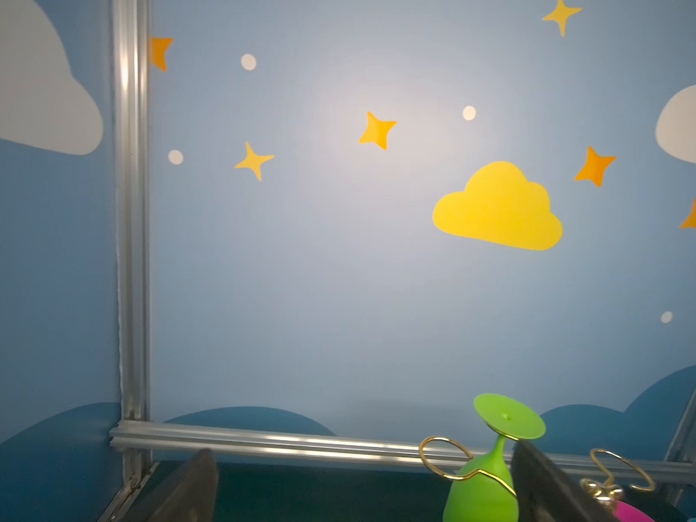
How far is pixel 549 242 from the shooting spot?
53.4 centimetres

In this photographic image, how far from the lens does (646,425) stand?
61.6 cm

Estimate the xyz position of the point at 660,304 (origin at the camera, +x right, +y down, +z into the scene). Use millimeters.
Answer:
(646, 84, 570)

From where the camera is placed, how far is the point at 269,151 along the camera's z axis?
487 millimetres

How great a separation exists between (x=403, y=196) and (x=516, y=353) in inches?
14.82

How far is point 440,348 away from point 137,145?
595 millimetres

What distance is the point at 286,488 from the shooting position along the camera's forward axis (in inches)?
19.83

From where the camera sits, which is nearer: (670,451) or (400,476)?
(400,476)

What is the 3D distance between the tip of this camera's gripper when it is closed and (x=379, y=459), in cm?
52.7

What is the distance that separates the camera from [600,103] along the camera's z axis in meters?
0.501

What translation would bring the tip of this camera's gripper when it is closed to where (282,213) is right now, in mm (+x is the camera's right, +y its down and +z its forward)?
(-112, -129, 413)

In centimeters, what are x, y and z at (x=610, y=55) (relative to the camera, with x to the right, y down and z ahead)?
(42.7, -30.8, 49.0)

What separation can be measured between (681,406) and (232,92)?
1.098m

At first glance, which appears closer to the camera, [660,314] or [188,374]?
[188,374]

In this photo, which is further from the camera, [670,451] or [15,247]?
[670,451]

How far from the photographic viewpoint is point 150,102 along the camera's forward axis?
0.472 meters

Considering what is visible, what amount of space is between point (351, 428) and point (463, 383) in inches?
9.68

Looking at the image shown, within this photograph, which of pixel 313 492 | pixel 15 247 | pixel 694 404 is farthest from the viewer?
pixel 694 404

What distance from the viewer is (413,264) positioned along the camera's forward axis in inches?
20.73

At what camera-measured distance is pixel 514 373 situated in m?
0.576

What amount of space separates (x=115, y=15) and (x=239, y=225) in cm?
28.6

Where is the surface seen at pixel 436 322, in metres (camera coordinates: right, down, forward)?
(0.171, 0.114, 0.547)

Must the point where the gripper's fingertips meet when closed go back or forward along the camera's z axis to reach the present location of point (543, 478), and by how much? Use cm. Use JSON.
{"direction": "back", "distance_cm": 2.1}

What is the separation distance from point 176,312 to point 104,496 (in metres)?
0.294

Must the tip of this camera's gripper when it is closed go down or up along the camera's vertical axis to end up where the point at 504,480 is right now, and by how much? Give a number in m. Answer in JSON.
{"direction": "down", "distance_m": 0.166}

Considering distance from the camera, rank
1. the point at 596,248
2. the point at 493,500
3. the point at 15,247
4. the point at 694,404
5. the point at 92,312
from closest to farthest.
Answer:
1. the point at 493,500
2. the point at 15,247
3. the point at 92,312
4. the point at 596,248
5. the point at 694,404

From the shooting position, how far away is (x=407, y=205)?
510 mm
